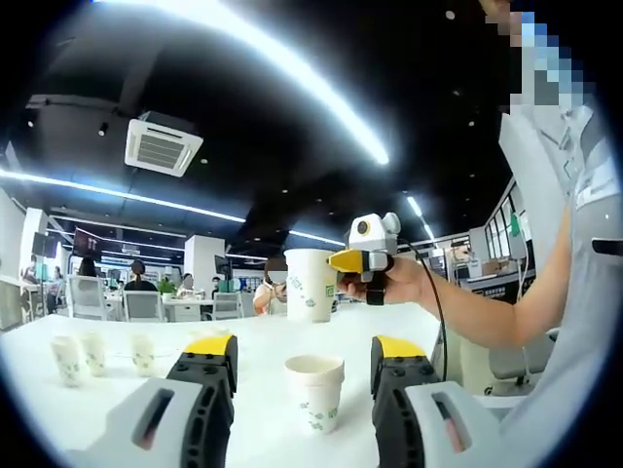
Question: please estimate depth for the point at x=231, y=299
Tell me briefly.
Answer: Somewhere near 2.89 metres.

Question: What's the range from the camera to the point at x=152, y=203? Tell me briefly.
Answer: About 3.33 metres from the camera.

Question: The point at x=397, y=203 and the point at x=304, y=222: which of them is farther from the lens? Answer in a sentence.
Answer: The farther one is the point at x=304, y=222.

Question: Checking: how far is the point at x=152, y=203 from the point at x=397, y=203? Tell me briefly.
Answer: 5.35 metres or so.

Question: Give me the difference in range between the point at x=322, y=311 and the point at x=309, y=378, the first being farther. Tell me briefly.
Answer: 0.04 metres, approximately.

